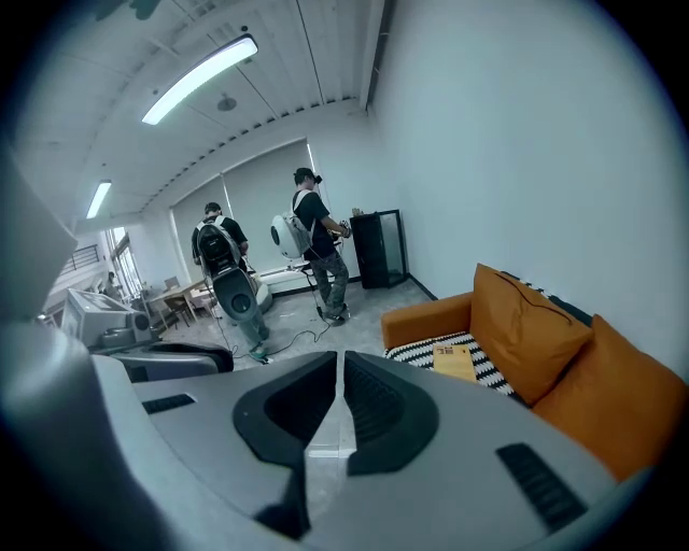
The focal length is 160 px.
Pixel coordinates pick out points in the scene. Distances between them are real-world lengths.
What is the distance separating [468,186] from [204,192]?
4.099 meters

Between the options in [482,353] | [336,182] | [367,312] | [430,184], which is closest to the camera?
[482,353]

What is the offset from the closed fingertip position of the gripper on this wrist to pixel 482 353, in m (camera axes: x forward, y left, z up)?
(0.469, -0.650, -0.318)

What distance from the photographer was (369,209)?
2.388 meters

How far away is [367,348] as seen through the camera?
1361 millimetres

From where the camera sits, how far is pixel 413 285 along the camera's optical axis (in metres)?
2.194

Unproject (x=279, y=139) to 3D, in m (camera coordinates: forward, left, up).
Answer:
(2.095, 1.061, 2.191)

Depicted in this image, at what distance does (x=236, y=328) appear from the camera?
2.107 m

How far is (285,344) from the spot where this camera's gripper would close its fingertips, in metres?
1.796

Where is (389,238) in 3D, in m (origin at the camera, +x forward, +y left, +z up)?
(2.266, -0.641, 0.511)

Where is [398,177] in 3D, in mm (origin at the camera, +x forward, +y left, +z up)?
(1822, -685, 1224)

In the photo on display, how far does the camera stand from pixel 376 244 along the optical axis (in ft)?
7.185

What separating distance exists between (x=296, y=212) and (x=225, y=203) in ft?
7.347

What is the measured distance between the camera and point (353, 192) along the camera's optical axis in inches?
91.83

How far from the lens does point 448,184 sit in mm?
985

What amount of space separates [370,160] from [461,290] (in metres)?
2.175

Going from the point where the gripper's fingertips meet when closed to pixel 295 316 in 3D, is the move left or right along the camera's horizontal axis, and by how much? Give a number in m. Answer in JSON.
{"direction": "left", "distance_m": 0.662}

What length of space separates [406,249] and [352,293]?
3.391ft

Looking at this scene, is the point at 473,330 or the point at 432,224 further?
the point at 432,224

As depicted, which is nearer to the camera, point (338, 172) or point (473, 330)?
point (473, 330)

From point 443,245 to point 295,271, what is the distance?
230.1cm

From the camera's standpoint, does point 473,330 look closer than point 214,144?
Yes

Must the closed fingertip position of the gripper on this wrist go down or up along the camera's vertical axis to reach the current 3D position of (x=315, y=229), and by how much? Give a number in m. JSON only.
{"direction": "up", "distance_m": 0.463}

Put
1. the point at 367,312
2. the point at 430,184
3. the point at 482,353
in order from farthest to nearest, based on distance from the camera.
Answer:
1. the point at 367,312
2. the point at 430,184
3. the point at 482,353

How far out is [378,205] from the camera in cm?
235.6

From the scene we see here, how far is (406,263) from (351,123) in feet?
7.735

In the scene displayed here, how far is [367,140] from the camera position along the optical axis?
2.062 meters
